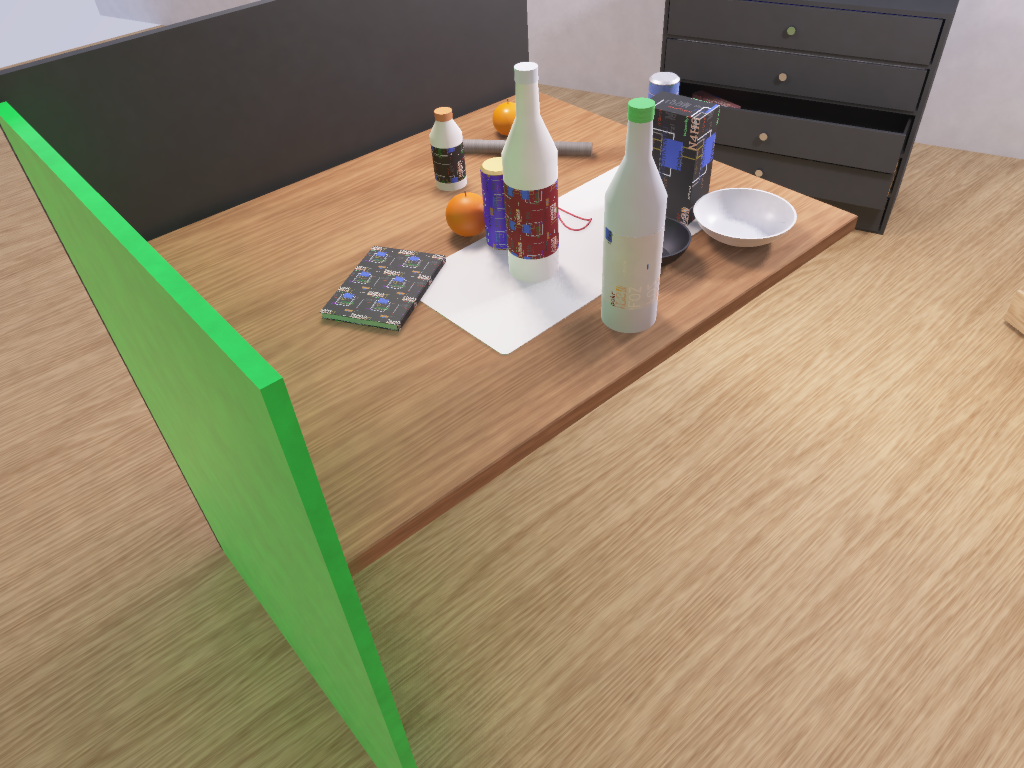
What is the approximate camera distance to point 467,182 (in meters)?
1.375

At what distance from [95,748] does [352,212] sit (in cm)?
112.0

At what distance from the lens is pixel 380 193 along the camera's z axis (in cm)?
136.2

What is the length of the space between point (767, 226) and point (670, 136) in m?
0.211

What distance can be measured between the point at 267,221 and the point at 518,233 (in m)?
0.490

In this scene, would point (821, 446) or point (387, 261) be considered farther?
point (821, 446)

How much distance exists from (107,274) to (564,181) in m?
0.754

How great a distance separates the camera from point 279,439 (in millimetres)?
629

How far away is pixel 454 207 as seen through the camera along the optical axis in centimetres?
119.5

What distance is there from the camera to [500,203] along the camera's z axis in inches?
44.95

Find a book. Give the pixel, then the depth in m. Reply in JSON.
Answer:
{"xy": [384, 288], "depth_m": 1.121}

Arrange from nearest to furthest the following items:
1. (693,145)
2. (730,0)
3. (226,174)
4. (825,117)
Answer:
(693,145)
(226,174)
(730,0)
(825,117)

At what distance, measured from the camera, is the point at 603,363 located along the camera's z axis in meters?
0.993

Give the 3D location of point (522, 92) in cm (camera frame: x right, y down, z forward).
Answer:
(1.3, -36.8, 96.6)

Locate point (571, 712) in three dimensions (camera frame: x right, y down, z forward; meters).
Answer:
(0.113, 0.623, 1.450)

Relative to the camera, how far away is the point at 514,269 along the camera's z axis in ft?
3.718

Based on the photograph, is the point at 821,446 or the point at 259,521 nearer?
the point at 259,521

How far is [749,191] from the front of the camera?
4.021 feet
